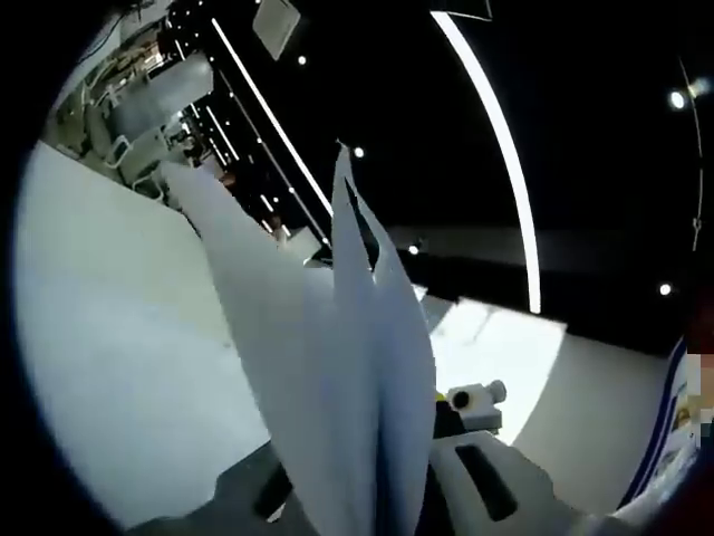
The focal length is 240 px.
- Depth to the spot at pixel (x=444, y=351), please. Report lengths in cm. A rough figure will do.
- approx. 291 cm
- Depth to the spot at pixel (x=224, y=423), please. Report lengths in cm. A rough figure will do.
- approx. 13 cm
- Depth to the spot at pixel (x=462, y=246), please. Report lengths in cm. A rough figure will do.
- approx. 302 cm
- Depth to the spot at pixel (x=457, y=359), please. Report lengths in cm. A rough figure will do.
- approx. 272 cm
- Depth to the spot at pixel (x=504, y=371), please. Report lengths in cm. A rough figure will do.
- approx. 225 cm
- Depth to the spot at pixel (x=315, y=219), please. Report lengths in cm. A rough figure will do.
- approx. 559 cm
